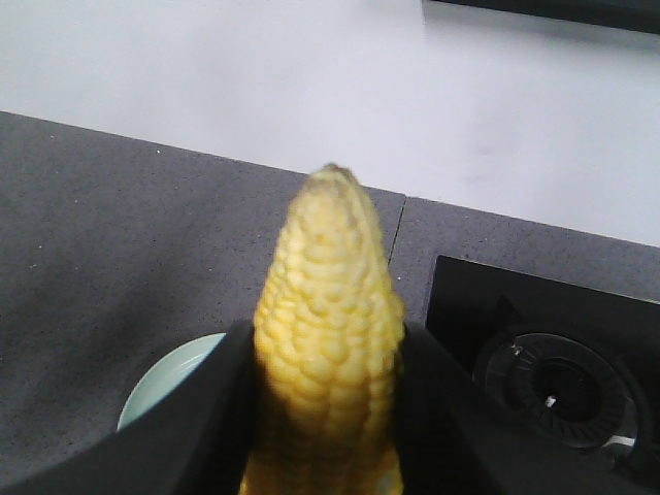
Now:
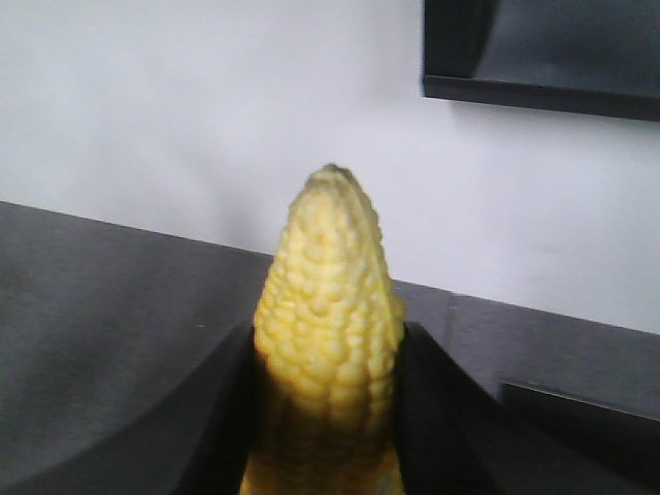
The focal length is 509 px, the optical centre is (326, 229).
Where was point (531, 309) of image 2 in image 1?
[466, 208]
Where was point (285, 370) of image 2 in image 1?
moved
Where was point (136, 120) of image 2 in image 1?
[140, 20]
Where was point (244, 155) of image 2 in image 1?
[237, 58]
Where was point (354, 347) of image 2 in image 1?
moved
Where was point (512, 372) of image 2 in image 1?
[448, 250]
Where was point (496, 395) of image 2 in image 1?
[436, 265]
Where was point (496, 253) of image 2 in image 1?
[442, 155]
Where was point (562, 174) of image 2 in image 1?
[497, 82]
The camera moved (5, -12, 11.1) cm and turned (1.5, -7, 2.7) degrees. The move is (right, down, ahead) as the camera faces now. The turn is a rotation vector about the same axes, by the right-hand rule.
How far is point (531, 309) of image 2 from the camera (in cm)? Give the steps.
Match in image 1: (466, 208)
Lens distortion: small
Corrected for the turn = (466, 208) rotated by (-1.5, 7, -2.7) degrees = (534, 212)
Disparity in y = 212 − 309 = -97 px
Pixels from centre = 212 − 229 = -17 px
Depth = (focal length × move down − pixels from centre × move ahead) / disparity = (509 × (-12) − (-17) × 11.1) / (-97) = (-6108 − (-188.7)) / (-97) = -5919.3 / (-97) = 61.0 cm
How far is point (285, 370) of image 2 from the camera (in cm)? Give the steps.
Match in image 1: it moved, so can't triangulate
Depth by eye ≈ 9.9 cm
